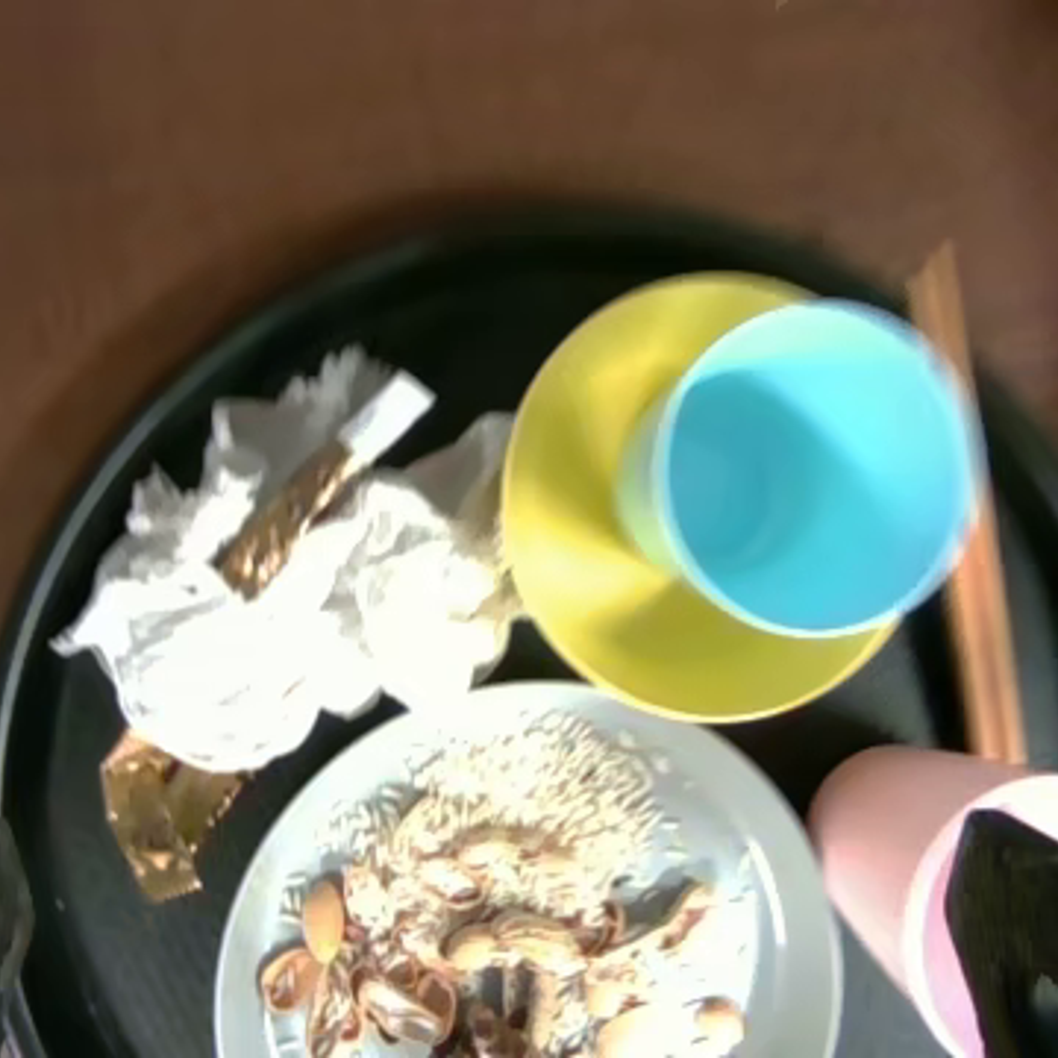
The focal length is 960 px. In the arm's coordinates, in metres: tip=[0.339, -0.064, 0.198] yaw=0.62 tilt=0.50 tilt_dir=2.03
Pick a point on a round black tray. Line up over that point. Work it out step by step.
Round black tray: pixel (465, 298)
Spot straight below the gripper: (441, 673)
Offset right in the image ≈ 0.008 m
Offset up in the image ≈ 0.114 m
Image right, in the arm's axes = (cos(yaw), sin(yaw)) = (cos(0.62), sin(0.62)) = (0.814, 0.581)
Image up, in the arm's axes = (-sin(yaw), cos(yaw)) = (-0.581, 0.814)
Move = offset right · image right + offset up · image up = 0.008 · (0.814, 0.581) + 0.114 · (-0.581, 0.814) = (-0.060, 0.097) m
New position = tip + move = (0.339, -0.064) + (-0.060, 0.097) = (0.279, 0.033) m
Length of the move = √((-0.060)² + 0.097²) = 0.114 m
Lined up before the move (within 0.02 m)? 0.114 ≥ 0.02, so no
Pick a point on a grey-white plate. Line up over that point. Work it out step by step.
Grey-white plate: pixel (739, 847)
Spot straight below the gripper: (441, 673)
Offset right in the image ≈ 0.096 m
Offset up in the image ≈ -0.059 m
Image right, in the arm's axes = (cos(yaw), sin(yaw)) = (cos(0.62), sin(0.62)) = (0.814, 0.581)
Image up, in the arm's axes = (-sin(yaw), cos(yaw)) = (-0.581, 0.814)
Move = offset right · image right + offset up · image up = 0.096 · (0.814, 0.581) + (-0.059) · (-0.581, 0.814) = (0.112, 0.008) m
New position = tip + move = (0.339, -0.064) + (0.112, 0.008) = (0.451, -0.056) m
Length of the move = √(0.112² + 0.008²) = 0.112 m
Lined up before the move (within 0.02 m)? 0.112 ≥ 0.02, so no
